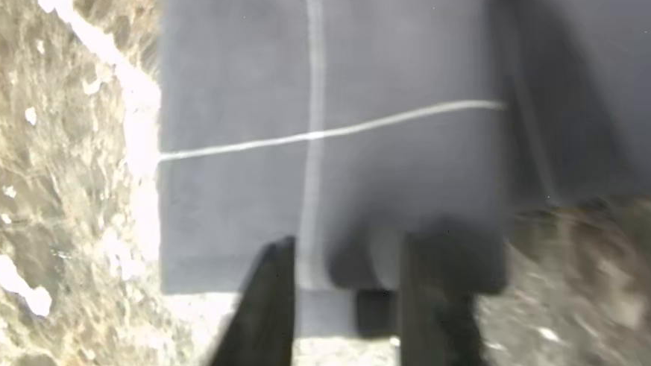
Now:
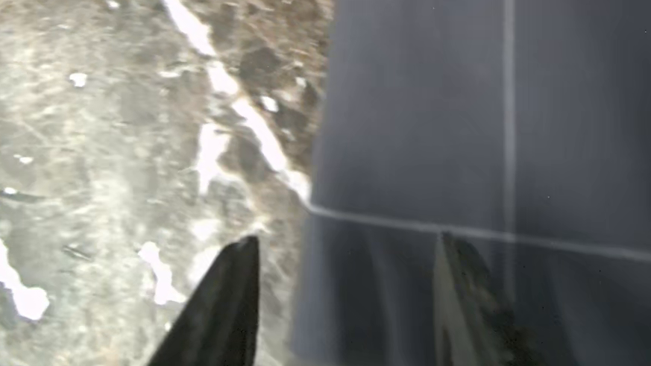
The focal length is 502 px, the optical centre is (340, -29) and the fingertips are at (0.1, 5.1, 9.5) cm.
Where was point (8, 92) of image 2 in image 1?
out of view
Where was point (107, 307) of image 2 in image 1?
[90, 291]
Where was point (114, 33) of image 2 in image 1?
[46, 72]
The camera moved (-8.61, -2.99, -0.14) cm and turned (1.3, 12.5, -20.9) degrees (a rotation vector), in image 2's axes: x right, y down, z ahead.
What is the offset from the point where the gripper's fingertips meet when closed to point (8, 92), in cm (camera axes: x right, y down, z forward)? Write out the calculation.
Same point in image 1: out of view, so can't triangulate
Depth by eye ≈ 16.6 cm
Right of the camera ≈ -11.0 cm
Down from the camera ≈ 3.8 cm
From the fingertips = (right, down, depth) - fingertips = (-11.0, 3.8, 16.6) - (0.1, 5.1, 9.5) = (-11.1, -1.3, 7.1) cm
Between the fingers? no
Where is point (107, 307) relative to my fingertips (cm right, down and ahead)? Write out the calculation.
Same point in image 1: (90, 291)
Lens distortion: small
Without the rotation = (90, 291) rotated by (-1.3, -12.5, 20.9) degrees = (-198, 212)
Disparity in x = -198 - 107 = -305 px
Pixels from centre = -198 - 340 = -538 px
Depth = (focal length × move right - pixels from centre × move ahead) / disparity = (502 × (-8.61) - (-538) × (-0.14)) / (-305) = (-4322.22 - 75.32) / (-305) = -4397.54 / (-305) = 14.4 cm
Right of the camera ≈ -6.7 cm
Down from the camera ≈ 9.0 cm
From the fingertips = (right, down, depth) - fingertips = (-6.7, 9.0, 14.4) - (0.1, 5.1, 9.5) = (-6.8, 3.9, 4.9) cm
Between the fingers? no
